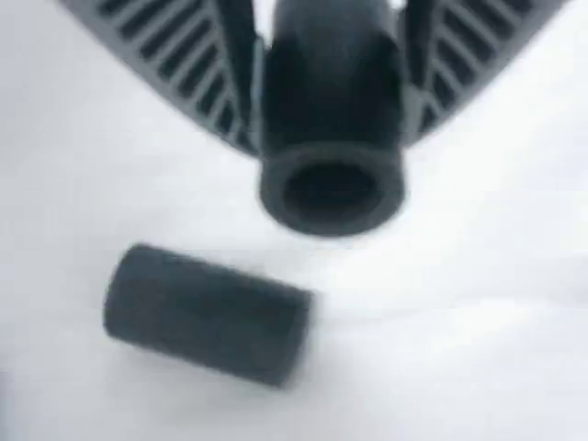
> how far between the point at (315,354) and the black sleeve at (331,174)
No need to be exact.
11 centimeters
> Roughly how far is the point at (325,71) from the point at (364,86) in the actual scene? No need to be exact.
1 centimeter
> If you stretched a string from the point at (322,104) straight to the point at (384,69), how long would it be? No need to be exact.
2 centimeters
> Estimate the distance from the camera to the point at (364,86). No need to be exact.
10 centimeters
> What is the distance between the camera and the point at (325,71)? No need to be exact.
10 centimeters
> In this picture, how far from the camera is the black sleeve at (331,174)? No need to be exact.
12 centimeters
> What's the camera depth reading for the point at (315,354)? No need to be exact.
19 centimeters
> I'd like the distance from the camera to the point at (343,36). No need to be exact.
11 centimeters
